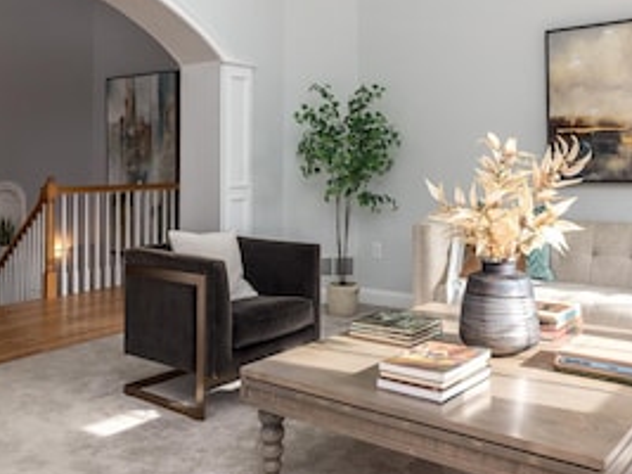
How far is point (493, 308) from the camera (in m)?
2.422
